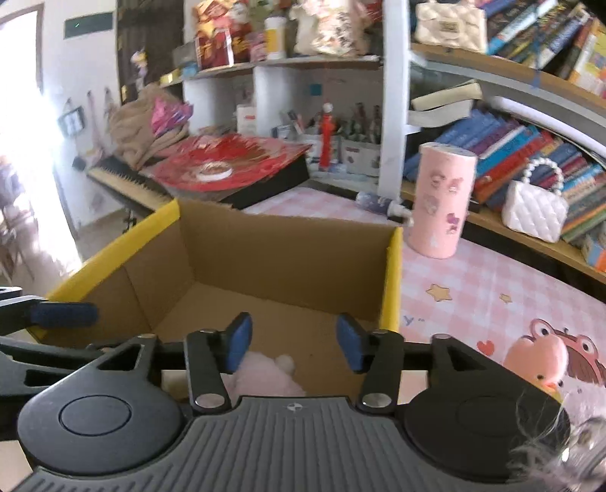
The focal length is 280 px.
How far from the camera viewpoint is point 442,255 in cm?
39.1

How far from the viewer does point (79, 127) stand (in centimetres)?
164.6

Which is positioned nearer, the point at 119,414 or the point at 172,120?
the point at 119,414

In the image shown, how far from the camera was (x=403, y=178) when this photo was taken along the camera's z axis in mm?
543

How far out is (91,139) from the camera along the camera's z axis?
178.9cm

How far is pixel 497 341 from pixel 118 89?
2.75 meters

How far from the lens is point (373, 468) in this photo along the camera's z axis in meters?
0.04

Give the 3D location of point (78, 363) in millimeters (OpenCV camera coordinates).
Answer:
(-66, 35, 64)

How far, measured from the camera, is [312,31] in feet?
1.32

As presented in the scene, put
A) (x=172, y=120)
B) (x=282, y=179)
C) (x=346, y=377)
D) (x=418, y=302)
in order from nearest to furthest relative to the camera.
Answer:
(x=346, y=377)
(x=418, y=302)
(x=282, y=179)
(x=172, y=120)

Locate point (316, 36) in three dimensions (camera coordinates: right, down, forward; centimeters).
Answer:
(4.5, -39.2, 40.7)

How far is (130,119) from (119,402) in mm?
1152

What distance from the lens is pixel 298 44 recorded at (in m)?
0.44

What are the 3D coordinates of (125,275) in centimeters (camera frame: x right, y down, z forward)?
(-15.9, 2.3, 23.6)

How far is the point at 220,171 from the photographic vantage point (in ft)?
1.85

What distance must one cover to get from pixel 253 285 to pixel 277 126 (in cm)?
62.3

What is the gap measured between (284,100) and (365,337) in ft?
2.75

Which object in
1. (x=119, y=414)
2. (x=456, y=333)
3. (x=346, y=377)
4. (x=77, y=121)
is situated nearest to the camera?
(x=119, y=414)

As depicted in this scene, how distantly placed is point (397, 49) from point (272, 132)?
47.9 centimetres

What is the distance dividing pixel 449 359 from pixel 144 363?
0.285ft

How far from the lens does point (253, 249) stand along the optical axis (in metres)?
0.29

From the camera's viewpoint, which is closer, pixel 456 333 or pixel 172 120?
pixel 456 333

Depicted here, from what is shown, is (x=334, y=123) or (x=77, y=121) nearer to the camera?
(x=334, y=123)
